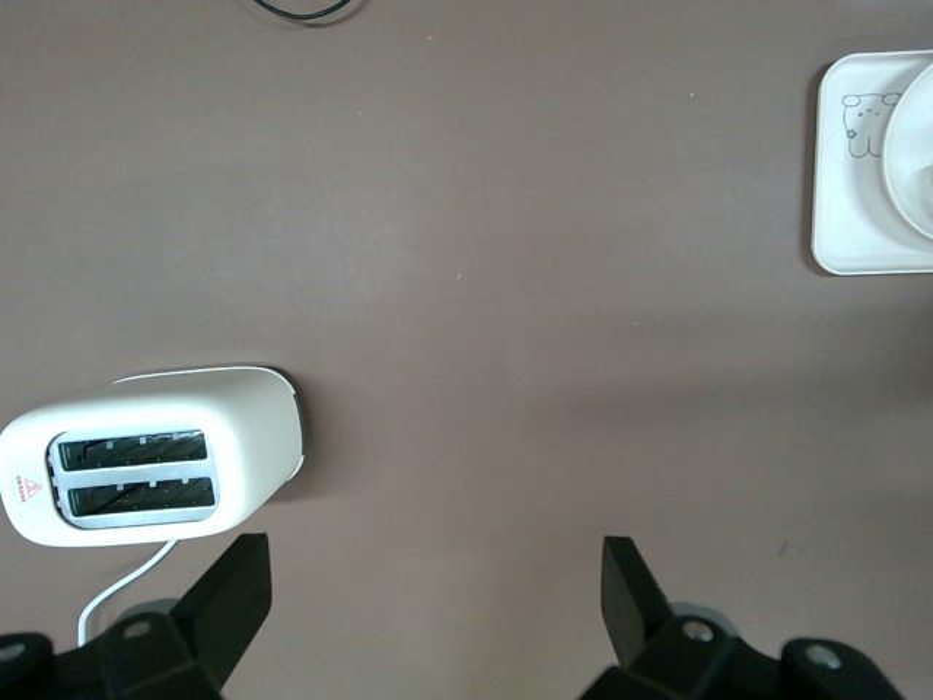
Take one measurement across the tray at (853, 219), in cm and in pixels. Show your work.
Real size ≈ 22.3 cm
Edge pixels: (872, 53), (872, 274)
Apparent size = 274 − 53 = 221 px
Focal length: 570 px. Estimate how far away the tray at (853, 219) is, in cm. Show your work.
Distance from the camera = focal length × real size / apparent size = 570 × 22.3 / 221 = 57.5 cm
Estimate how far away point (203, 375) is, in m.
0.58
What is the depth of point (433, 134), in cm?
58.6
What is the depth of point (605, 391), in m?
0.62
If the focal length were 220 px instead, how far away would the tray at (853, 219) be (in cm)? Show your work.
Distance from the camera = focal length × real size / apparent size = 220 × 22.3 / 221 = 22.2 cm
